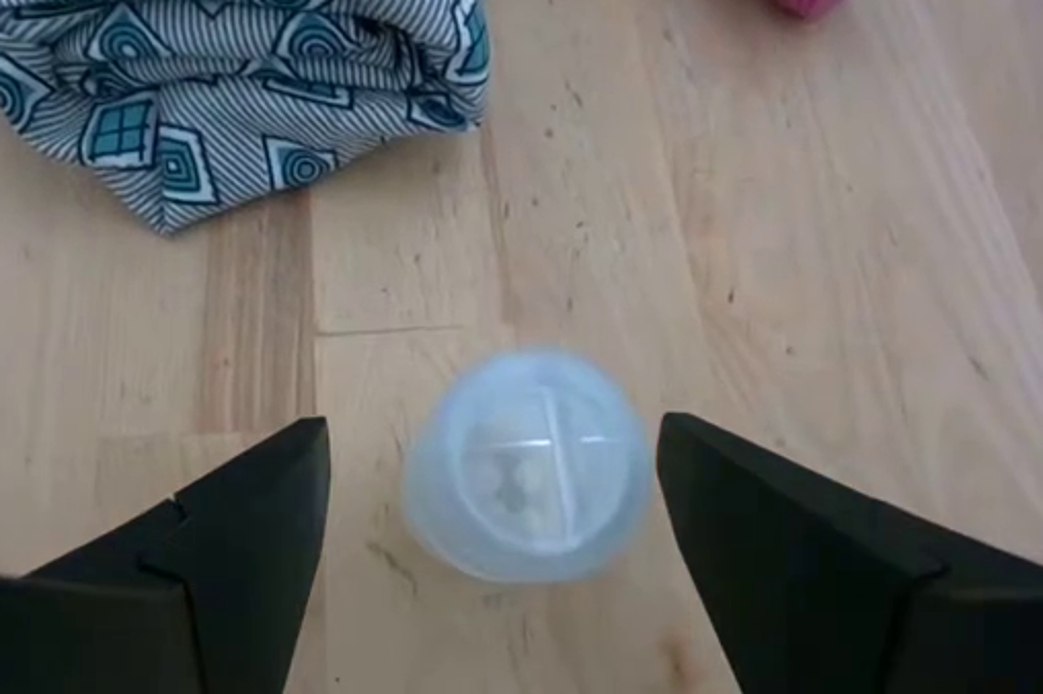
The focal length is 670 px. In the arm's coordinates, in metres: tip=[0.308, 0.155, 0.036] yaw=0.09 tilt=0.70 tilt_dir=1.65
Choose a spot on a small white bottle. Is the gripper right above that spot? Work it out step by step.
Small white bottle: at (526, 465)
Going straight down, the gripper lands at: (492, 443)
Offset right in the picture ≈ 0.002 m
Offset up in the picture ≈ -0.006 m
Picture right, in the arm's axes = (cos(yaw), sin(yaw)) = (cos(0.09), sin(0.09)) = (0.996, 0.090)
Picture up, in the arm's axes = (-sin(yaw), cos(yaw)) = (-0.090, 0.996)
Move = offset right * picture right + offset up * picture up = 0.002 * (0.996, 0.090) + (-0.006) * (-0.090, 0.996) = (0.003, -0.006) m
New position = tip + move = (0.308, 0.155) + (0.003, -0.006) = (0.311, 0.149) m
Length of the move = sqrt(0.003^2 + (-0.006)^2) = 0.007 m
Lined up (within 0.02 m)? 0.007 < 0.02, so yes
